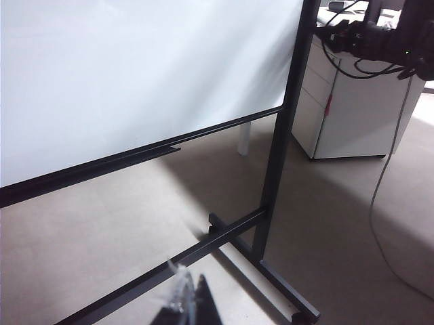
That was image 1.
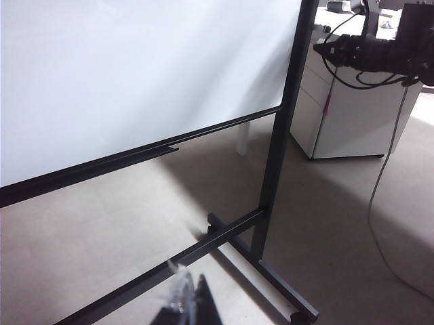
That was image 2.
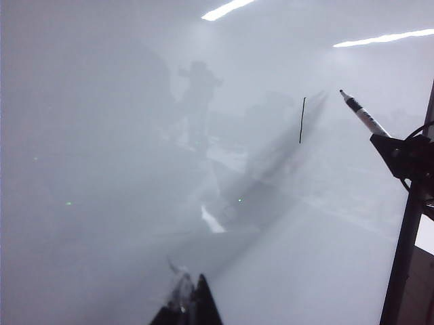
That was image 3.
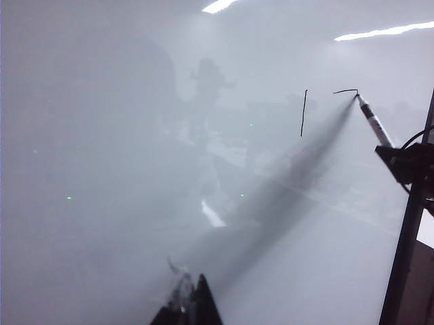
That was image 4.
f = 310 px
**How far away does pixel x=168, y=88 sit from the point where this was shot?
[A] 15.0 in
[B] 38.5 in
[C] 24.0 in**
[A] 15.0 in

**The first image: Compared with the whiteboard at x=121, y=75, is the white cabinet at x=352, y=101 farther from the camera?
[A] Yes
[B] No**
[A] Yes

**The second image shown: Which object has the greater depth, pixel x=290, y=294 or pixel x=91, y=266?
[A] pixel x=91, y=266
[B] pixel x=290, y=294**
[A] pixel x=91, y=266

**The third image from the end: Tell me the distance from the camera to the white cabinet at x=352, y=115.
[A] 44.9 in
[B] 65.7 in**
[B] 65.7 in

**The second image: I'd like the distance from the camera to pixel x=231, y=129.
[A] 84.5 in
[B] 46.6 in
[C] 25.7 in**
[A] 84.5 in

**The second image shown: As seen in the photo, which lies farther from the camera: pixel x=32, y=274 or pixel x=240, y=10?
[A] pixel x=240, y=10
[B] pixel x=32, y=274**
[B] pixel x=32, y=274

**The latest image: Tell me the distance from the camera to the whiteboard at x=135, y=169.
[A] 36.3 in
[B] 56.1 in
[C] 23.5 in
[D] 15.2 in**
[D] 15.2 in

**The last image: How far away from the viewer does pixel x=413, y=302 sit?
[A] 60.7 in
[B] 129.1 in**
[A] 60.7 in

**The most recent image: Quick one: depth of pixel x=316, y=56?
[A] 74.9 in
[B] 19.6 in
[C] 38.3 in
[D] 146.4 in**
[B] 19.6 in

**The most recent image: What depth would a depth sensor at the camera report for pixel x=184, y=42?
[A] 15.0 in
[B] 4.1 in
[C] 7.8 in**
[A] 15.0 in

